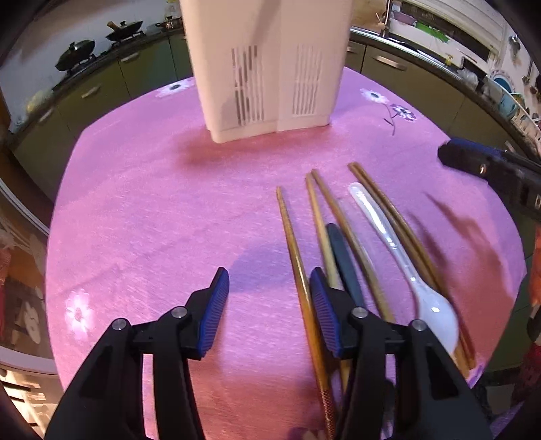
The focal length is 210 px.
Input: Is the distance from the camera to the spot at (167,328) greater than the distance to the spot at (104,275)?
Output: no
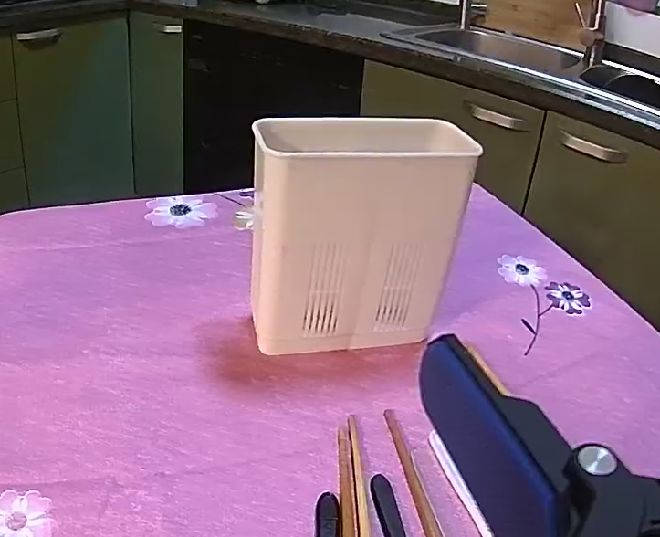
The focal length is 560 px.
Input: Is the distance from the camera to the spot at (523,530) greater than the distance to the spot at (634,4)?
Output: no
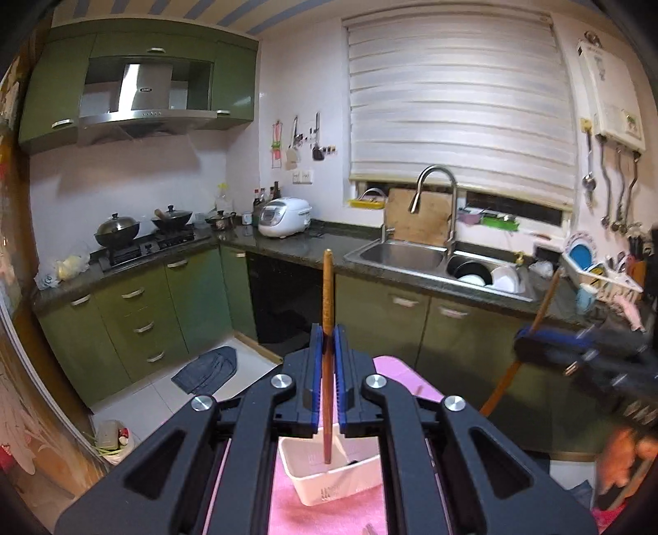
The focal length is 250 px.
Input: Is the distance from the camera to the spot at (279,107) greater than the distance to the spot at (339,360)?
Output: yes
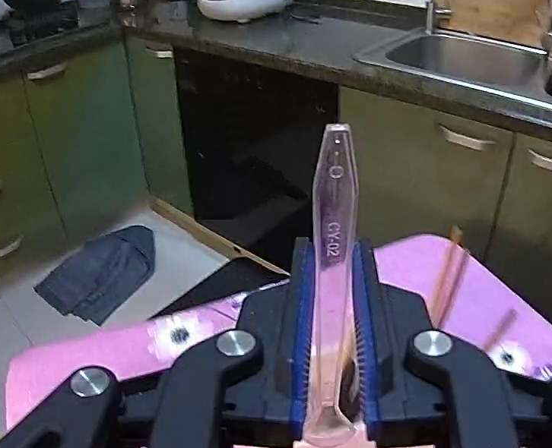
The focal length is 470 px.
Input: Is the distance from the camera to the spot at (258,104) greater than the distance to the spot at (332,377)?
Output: yes
